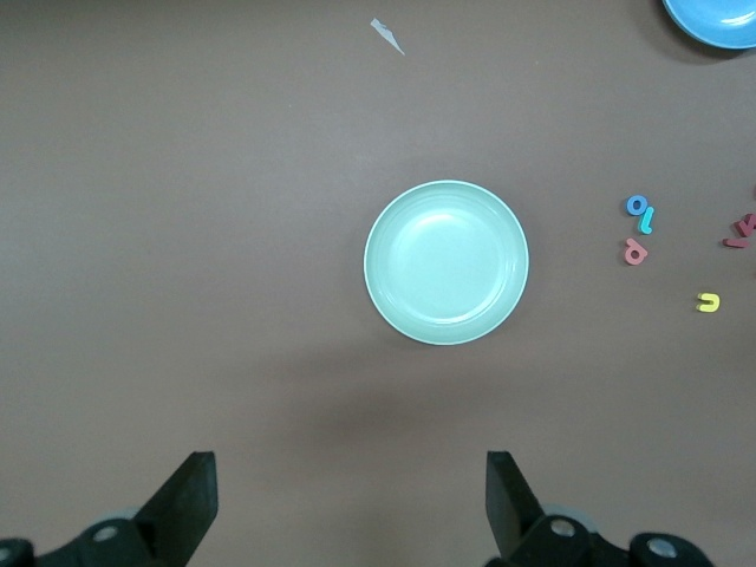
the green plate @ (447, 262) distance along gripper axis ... 16.0 inches
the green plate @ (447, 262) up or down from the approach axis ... up
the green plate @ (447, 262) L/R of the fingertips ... right
